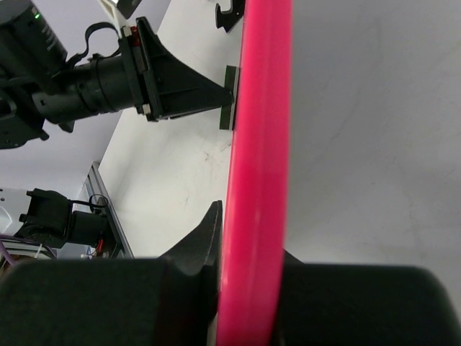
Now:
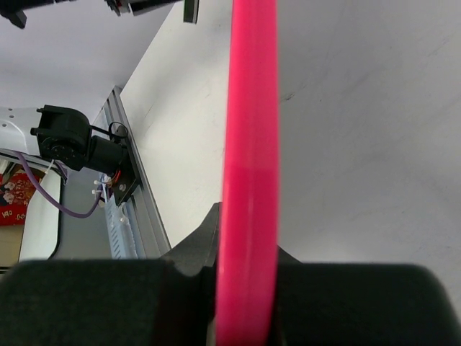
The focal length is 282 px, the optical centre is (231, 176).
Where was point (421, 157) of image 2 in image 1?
[335, 172]
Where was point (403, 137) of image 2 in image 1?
[319, 159]
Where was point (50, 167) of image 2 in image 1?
[39, 251]
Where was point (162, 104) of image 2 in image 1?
[134, 170]
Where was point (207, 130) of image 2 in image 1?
[173, 186]
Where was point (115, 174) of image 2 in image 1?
[98, 243]
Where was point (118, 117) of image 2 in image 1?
[98, 190]
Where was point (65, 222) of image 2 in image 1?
hidden
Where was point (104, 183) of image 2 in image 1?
[90, 255]
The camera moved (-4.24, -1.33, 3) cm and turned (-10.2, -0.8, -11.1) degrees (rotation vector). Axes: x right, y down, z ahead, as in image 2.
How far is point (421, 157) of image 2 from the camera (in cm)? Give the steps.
Same point in image 1: (335, 172)
Lens distortion: small
Corrected for the turn = (335, 172) rotated by (10.2, 0.8, 11.1) degrees = (344, 142)
Shift in x = 344 − 421 = -77 px
Pixels from centre = 344 − 231 = 113 px
Depth = (focal length × move right − pixels from centre × move ahead) / shift = (282 × (-4.24) − 113 × 3) / (-77) = (-1195.68 − 339) / (-77) = -1534.68 / (-77) = 19.9 cm
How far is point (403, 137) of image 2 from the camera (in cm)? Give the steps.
Same point in image 1: (319, 159)
Lens distortion: small
Corrected for the turn = (319, 159) rotated by (10.2, 0.8, 11.1) degrees = (332, 126)
Shift in x = 332 − 403 = -71 px
Pixels from centre = 332 − 231 = 101 px
Depth = (focal length × move right − pixels from centre × move ahead) / shift = (282 × (-4.24) − 101 × 3) / (-71) = (-1195.68 − 303) / (-71) = -1498.68 / (-71) = 21.1 cm
